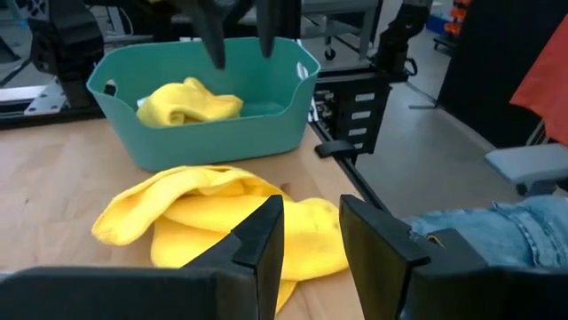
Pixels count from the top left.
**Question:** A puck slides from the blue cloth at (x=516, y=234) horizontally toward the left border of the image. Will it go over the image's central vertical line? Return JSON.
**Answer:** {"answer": "yes"}

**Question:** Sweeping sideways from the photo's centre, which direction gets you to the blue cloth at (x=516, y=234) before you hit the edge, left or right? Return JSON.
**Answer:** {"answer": "right"}

